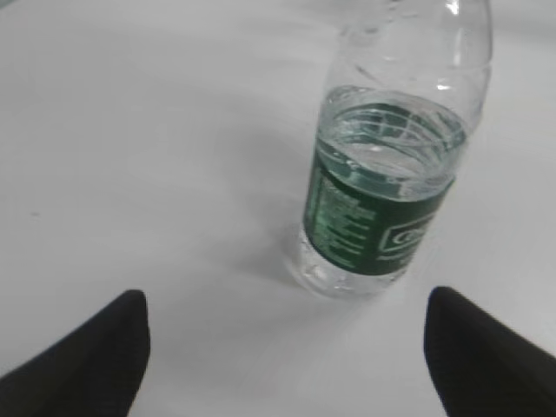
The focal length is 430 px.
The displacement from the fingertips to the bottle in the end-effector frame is 11.0 cm to the right, 3.5 cm up and 29.0 cm forward.
